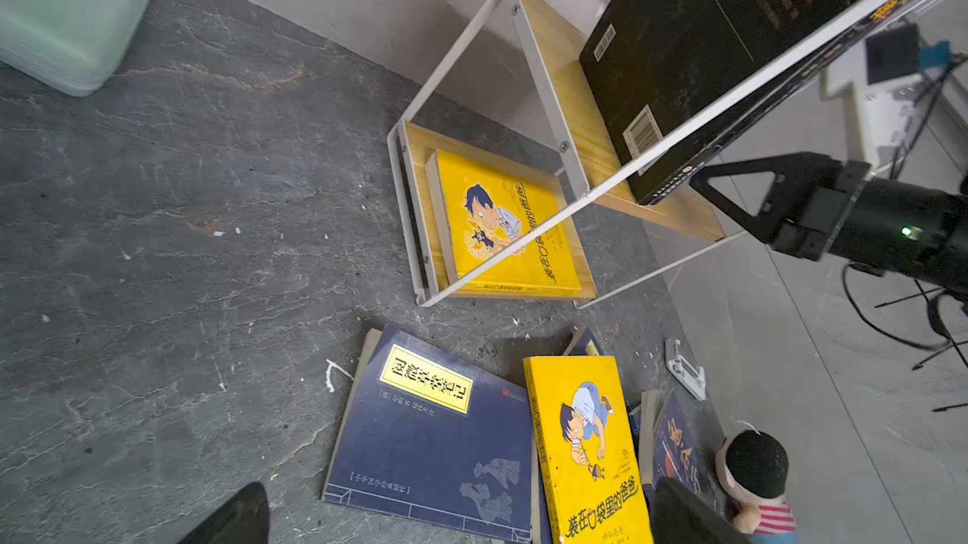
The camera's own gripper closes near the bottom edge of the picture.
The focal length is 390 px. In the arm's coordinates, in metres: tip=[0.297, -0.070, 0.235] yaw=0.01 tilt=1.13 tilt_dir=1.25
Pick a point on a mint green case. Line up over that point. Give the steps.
Mint green case: pixel (51, 15)
Going straight down, the gripper lands at: (258, 535)
Error right in the image ≈ -0.203 m
Error up in the image ≈ 0.263 m
Image right, in the arm's axes = (cos(yaw), sin(yaw)) = (cos(0.01), sin(0.01)) = (1.000, 0.010)
Image up, in the arm's axes = (-sin(yaw), cos(yaw)) = (-0.010, 1.000)
Move = error right · image right + error up · image up = -0.203 · (1.000, 0.010) + 0.263 · (-0.010, 1.000) = (-0.206, 0.261) m
New position = tip + move = (0.297, -0.070) + (-0.206, 0.261) = (0.091, 0.191) m
Distance to move = √((-0.206)² + 0.261²) = 0.333 m
Lined up already (within 0.02 m)? 0.333 ≥ 0.02, so no
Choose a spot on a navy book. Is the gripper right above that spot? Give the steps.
Navy book: pixel (434, 441)
Going straight down, the gripper lands at: (258, 535)
Error right in the image ≈ 0.121 m
Error up in the image ≈ 0.065 m
Image right, in the arm's axes = (cos(yaw), sin(yaw)) = (cos(0.01), sin(0.01)) = (1.000, 0.010)
Image up, in the arm's axes = (-sin(yaw), cos(yaw)) = (-0.010, 1.000)
Move = error right · image right + error up · image up = 0.121 · (1.000, 0.010) + 0.065 · (-0.010, 1.000) = (0.120, 0.066) m
New position = tip + move = (0.297, -0.070) + (0.120, 0.066) = (0.417, -0.004) m
Distance to move = √(0.120² + 0.066²) = 0.137 m
Lined up (within 0.02 m)? 0.137 ≥ 0.02, so no
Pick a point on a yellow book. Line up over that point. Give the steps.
Yellow book: pixel (598, 515)
Going straight down, the gripper lands at: (258, 535)
Error right in the image ≈ 0.314 m
Error up in the image ≈ 0.018 m
Image right, in the arm's axes = (cos(yaw), sin(yaw)) = (cos(0.01), sin(0.01)) = (1.000, 0.010)
Image up, in the arm's axes = (-sin(yaw), cos(yaw)) = (-0.010, 1.000)
Move = error right · image right + error up · image up = 0.314 · (1.000, 0.010) + 0.018 · (-0.010, 1.000) = (0.314, 0.021) m
New position = tip + move = (0.297, -0.070) + (0.314, 0.021) = (0.611, -0.049) m
Distance to move = √(0.314² + 0.021²) = 0.315 m
Lined up already (within 0.02 m)? 0.315 ≥ 0.02, so no
